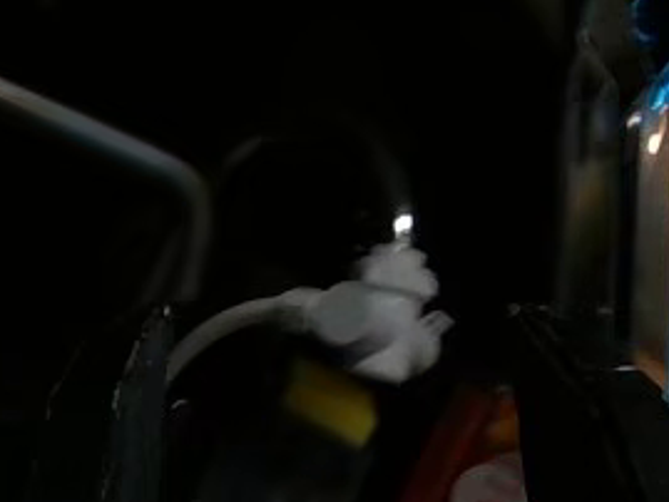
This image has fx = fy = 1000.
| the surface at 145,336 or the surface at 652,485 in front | The surface at 652,485 |
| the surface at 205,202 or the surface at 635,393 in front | The surface at 635,393 |
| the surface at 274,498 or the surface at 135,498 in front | The surface at 135,498 |
